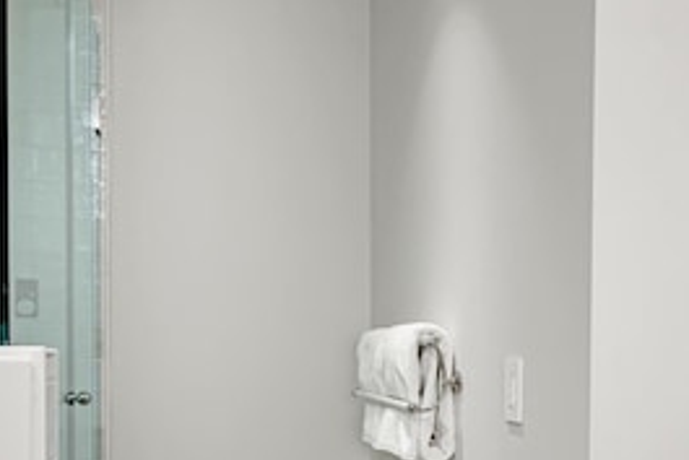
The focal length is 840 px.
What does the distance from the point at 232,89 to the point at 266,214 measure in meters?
0.40

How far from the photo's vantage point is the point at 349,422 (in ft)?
9.37

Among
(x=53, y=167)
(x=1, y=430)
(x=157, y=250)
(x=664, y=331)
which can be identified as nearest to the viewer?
(x=1, y=430)

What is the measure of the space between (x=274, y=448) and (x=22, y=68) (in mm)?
1677

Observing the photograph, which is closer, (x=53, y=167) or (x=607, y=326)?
(x=607, y=326)

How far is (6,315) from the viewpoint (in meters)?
1.30

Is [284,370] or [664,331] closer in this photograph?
[664,331]

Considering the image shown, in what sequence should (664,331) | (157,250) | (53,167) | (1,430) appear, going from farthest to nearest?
1. (157,250)
2. (53,167)
3. (664,331)
4. (1,430)

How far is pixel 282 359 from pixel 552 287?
1.52 metres

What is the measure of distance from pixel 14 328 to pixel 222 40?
174 cm

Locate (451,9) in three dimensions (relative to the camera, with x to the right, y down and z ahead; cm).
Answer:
(28, -54, 215)

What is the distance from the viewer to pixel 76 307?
210 centimetres

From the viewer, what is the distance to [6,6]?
139cm

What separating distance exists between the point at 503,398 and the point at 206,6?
176cm

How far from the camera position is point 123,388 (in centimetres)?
273

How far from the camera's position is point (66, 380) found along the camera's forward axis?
70.2 inches

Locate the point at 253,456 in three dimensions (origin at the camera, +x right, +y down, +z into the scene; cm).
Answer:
(-28, 74, 279)

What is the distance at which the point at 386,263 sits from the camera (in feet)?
8.88

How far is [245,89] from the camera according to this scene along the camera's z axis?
2.91 meters

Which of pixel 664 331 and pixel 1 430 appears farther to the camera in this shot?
pixel 664 331

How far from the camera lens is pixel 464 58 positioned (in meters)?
2.03

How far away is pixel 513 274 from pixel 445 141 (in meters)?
0.58

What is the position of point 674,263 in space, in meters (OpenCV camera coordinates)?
(0.57, 0.05, 1.36)
